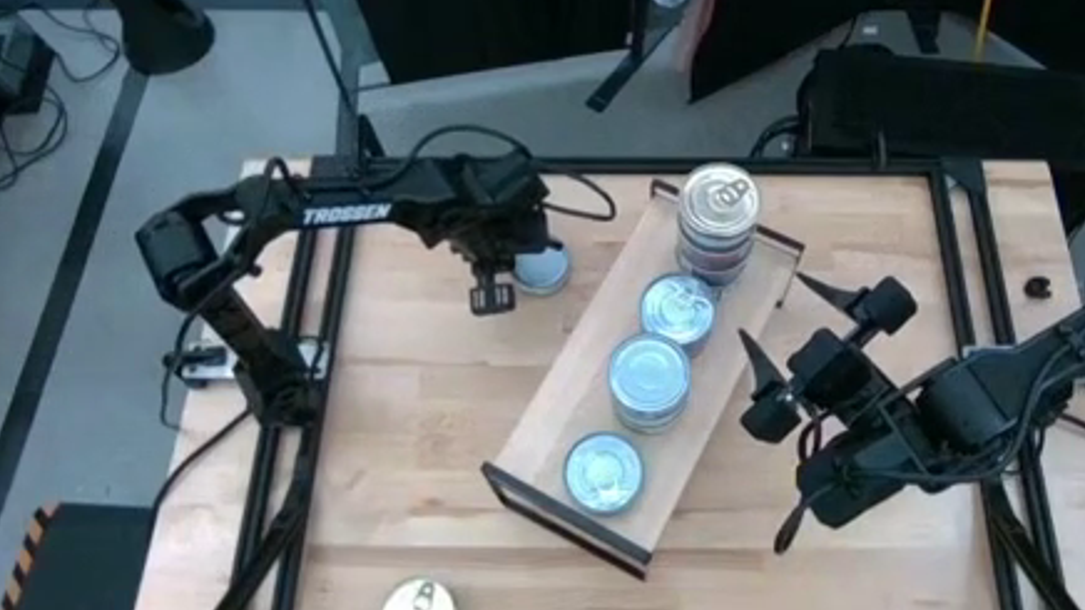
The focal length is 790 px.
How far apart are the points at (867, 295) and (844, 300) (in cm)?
2.3
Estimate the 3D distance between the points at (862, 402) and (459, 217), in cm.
45.2
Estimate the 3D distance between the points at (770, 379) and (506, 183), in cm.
37.9
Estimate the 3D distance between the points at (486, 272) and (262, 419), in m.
0.315
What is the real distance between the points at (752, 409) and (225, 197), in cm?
51.3
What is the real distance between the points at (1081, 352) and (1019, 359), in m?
0.048
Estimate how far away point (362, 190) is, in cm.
78.0
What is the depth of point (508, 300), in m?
0.985
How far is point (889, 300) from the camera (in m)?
0.681
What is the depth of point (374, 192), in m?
0.787
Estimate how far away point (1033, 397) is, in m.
0.597
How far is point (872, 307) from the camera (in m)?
0.686
